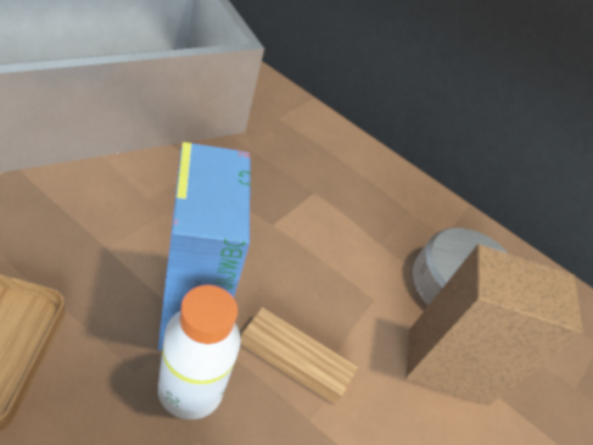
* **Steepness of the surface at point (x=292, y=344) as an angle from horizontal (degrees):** 0
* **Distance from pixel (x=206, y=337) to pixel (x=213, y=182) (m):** 0.088
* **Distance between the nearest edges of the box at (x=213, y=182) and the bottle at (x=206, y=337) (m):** 0.005
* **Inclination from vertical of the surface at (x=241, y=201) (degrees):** 90
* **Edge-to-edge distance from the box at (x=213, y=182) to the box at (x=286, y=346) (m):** 0.016
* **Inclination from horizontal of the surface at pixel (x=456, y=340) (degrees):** 90
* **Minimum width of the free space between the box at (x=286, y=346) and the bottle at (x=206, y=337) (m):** 0.028
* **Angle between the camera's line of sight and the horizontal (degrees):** 46
